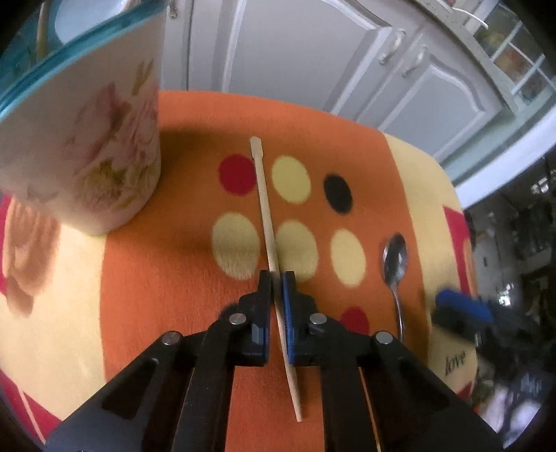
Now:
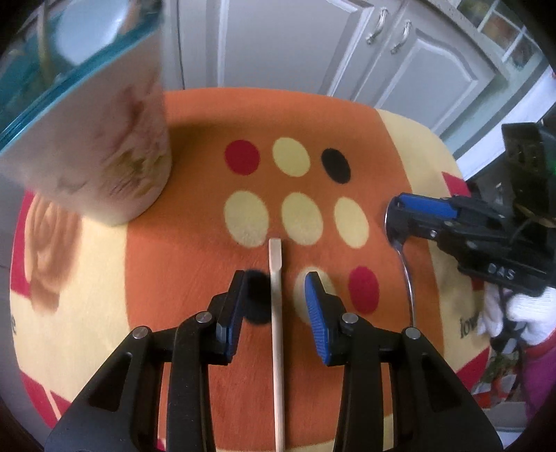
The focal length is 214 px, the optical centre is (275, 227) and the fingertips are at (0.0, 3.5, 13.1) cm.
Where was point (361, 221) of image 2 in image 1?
[358, 258]
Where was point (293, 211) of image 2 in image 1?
[287, 241]
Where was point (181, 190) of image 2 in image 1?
[167, 205]
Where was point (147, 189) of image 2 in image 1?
[129, 201]
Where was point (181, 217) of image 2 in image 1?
[164, 236]
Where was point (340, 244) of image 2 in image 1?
[334, 282]
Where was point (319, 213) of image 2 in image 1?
[315, 246]
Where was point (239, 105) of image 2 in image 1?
[239, 115]
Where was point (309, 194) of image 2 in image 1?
[306, 223]
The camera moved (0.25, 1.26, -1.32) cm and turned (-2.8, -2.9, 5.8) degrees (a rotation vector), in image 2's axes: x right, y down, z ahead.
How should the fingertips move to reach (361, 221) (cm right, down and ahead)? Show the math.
In image 1: (358, 258)
Lens distortion: small
Corrected for the turn = (358, 258) rotated by (2.8, 2.9, -5.8) degrees = (373, 239)
Shift in y = 239 − 221 = 18 px
Pixels from centre = 239 − 227 = 12 px
Depth = (focal length × move down − pixels from centre × move ahead) ÷ shift = (214 × 1.26 − 12 × (-1.32)) ÷ 18 = (269.64 − (-15.84)) ÷ 18 = 285.48 ÷ 18 = 15.9 cm
Right of the camera ≈ 6.8 cm
Down from the camera ≈ -0.5 cm
Offset = (right, down, depth) − fingertips = (6.8, -0.5, 15.9) − (0.0, 3.5, 13.1) = (6.8, -4.0, 2.8) cm
Between the fingers? no
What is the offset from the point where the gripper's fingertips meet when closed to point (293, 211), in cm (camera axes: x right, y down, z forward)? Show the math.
In image 1: (287, 241)
Lens distortion: small
Corrected for the turn = (287, 241) rotated by (2.8, 2.9, -5.8) degrees = (299, 229)
Shift in y = 229 − 211 = 18 px
Pixels from centre = 229 − 227 = 2 px
Depth = (focal length × move down − pixels from centre × move ahead) ÷ shift = (214 × 1.26 − 2 × (-1.32)) ÷ 18 = (269.64 − (-2.64)) ÷ 18 = 272.28 ÷ 18 = 15.1 cm
Right of the camera = (x − centre x) × depth ÷ focal length = (293 − 275) × 15.1 ÷ 214 = 1.3 cm
Down from the camera = (y − centre y) × depth ÷ focal length = (211 − 227) × 15.1 ÷ 214 = -1.1 cm
Offset = (right, down, depth) − fingertips = (1.3, -1.1, 15.1) − (0.0, 3.5, 13.1) = (1.3, -4.6, 2.0) cm
Between the fingers? no
